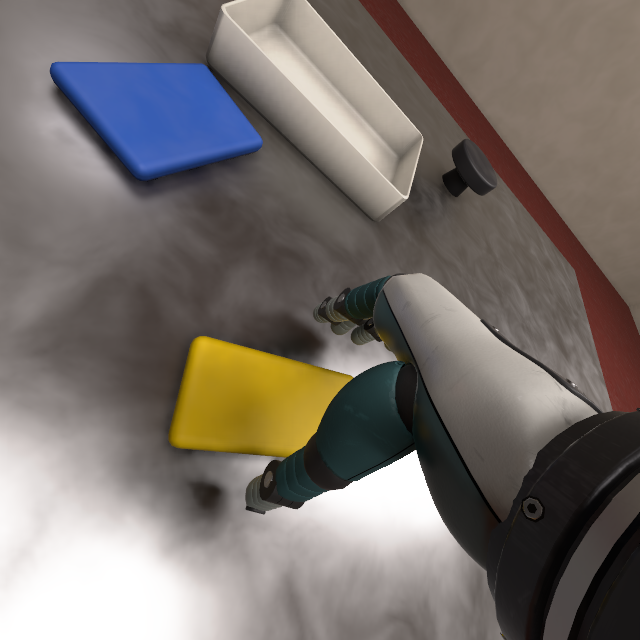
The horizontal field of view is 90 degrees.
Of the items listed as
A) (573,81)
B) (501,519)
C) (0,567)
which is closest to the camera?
(501,519)

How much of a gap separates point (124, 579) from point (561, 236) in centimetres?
630.4

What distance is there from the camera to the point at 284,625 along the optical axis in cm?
16.2

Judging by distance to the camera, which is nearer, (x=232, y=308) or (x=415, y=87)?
(x=232, y=308)

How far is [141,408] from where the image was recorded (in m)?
0.16

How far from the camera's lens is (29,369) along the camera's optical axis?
140mm

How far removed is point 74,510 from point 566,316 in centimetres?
81.7

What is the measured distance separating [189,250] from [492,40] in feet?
19.08

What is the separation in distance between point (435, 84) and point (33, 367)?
4827 mm

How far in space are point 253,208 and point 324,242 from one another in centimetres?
7.0

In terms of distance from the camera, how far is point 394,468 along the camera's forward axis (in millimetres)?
242

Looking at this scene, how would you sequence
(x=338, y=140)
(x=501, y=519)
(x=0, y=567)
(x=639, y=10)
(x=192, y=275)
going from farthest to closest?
(x=639, y=10) → (x=338, y=140) → (x=192, y=275) → (x=0, y=567) → (x=501, y=519)

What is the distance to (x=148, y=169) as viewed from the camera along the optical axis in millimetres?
196

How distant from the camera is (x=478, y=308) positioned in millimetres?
427

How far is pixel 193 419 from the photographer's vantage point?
0.519 feet

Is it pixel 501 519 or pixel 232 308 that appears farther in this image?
pixel 232 308

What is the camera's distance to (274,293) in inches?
9.21

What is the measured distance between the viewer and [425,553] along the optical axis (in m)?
0.23

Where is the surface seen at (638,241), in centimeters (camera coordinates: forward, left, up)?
(540.7, -544.1, 134.1)

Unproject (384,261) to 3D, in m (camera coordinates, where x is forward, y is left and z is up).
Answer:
(0.334, -0.068, 0.062)

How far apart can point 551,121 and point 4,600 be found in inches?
250.52

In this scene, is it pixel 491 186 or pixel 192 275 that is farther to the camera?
pixel 491 186

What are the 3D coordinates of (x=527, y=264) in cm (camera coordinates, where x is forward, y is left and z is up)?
(62.9, -41.3, 11.0)
